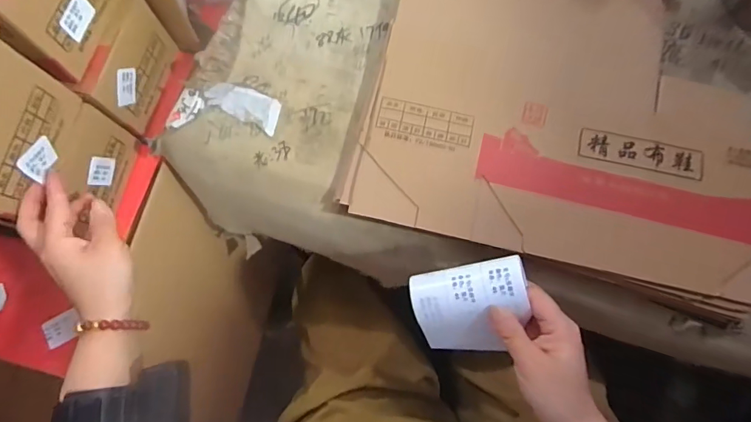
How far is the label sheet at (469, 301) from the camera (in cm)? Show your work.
Opposite edges: (411, 303), (530, 303)
Physical size ~ 10.3 cm
Apparent size = 530 - 411 = 119 px
Focal length ~ 470 px
Distance = focal length * physical size / apparent size = 470 * 10.3 / 119 = 40.7 cm
